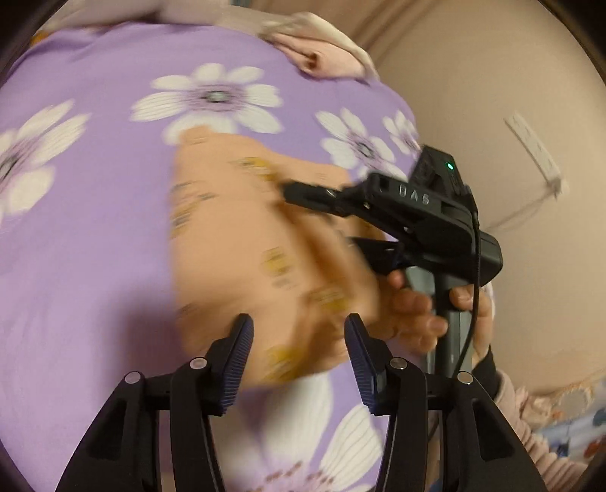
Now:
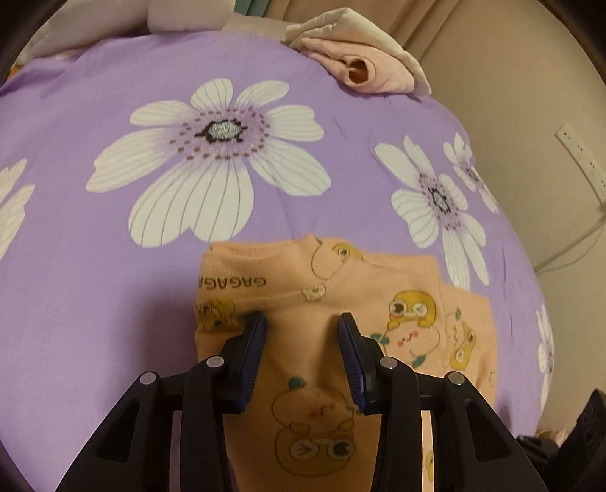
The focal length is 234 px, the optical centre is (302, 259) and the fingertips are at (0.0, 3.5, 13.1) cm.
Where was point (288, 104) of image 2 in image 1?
[259, 83]
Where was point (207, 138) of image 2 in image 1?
[205, 100]
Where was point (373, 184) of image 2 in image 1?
[311, 134]
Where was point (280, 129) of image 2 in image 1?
[252, 98]
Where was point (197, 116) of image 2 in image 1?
[198, 87]
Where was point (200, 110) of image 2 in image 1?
[200, 83]
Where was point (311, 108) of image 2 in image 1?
[275, 86]
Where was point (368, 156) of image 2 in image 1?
[310, 118]
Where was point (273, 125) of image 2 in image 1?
[248, 96]
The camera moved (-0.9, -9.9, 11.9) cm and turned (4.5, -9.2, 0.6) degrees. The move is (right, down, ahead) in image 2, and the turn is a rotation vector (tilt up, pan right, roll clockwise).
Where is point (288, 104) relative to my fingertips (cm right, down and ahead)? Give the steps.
Match in image 1: (259, 83)
Lens distortion: too large to triangulate
Estimated depth: about 25.0 cm
Right of the camera: about -1.7 cm
Down from the camera: about -19.8 cm
Offset = (right, down, depth) - fingertips = (-1.7, -19.8, 25.0) - (0.0, 3.5, 13.1) = (-1.7, -23.3, 11.9) cm
Would closing now pinch that exact spot? no
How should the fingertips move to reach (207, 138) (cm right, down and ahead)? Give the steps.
Match in image 1: (205, 100)
Lens distortion: too large to triangulate
Estimated depth: about 18.5 cm
Right of the camera: about -8.8 cm
Down from the camera: about -11.4 cm
Offset = (right, down, depth) - fingertips = (-8.8, -11.4, 18.5) - (0.0, 3.5, 13.1) = (-8.8, -14.9, 5.4) cm
Would closing now pinch that exact spot? no
